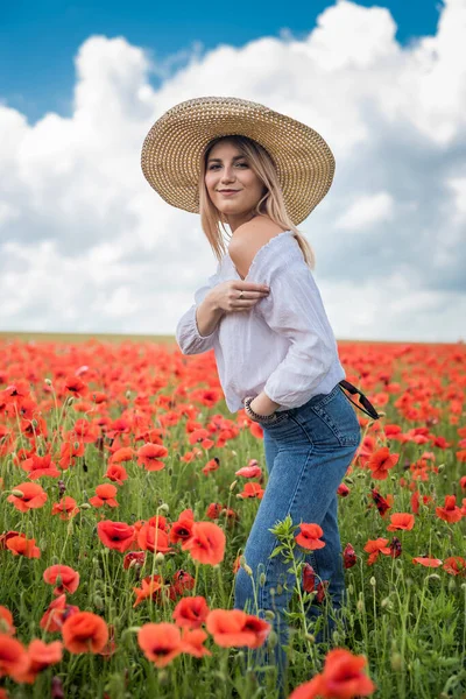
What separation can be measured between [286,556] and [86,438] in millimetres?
1461

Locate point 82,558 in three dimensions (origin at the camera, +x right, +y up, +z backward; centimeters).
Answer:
(-60, -83, -262)

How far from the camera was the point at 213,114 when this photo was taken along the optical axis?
2.53 metres

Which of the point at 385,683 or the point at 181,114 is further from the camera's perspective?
the point at 181,114

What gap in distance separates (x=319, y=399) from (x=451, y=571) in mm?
1002

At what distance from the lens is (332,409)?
2311 millimetres

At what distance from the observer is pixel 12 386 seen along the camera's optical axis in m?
3.14

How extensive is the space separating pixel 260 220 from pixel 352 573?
165 cm

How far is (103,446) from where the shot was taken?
3.82 meters

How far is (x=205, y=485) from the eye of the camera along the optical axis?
391cm

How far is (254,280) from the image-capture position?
7.32ft

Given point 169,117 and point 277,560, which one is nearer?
point 277,560

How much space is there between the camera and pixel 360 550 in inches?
126

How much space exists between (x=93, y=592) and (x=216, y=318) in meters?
1.03

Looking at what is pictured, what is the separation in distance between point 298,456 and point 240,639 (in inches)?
35.7

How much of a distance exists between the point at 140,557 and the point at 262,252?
3.88ft

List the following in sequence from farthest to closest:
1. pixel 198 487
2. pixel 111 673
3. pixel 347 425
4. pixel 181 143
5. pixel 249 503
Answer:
pixel 198 487 > pixel 249 503 > pixel 181 143 > pixel 347 425 > pixel 111 673

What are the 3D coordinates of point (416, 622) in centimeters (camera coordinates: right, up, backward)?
(68, -101, -242)

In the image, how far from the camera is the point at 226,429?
13.0 feet

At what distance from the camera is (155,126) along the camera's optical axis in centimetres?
279

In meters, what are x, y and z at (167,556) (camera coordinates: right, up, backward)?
(-0.30, -0.93, -2.97)

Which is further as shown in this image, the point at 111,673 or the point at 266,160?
the point at 266,160

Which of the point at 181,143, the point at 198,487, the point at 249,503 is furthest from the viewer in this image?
the point at 198,487
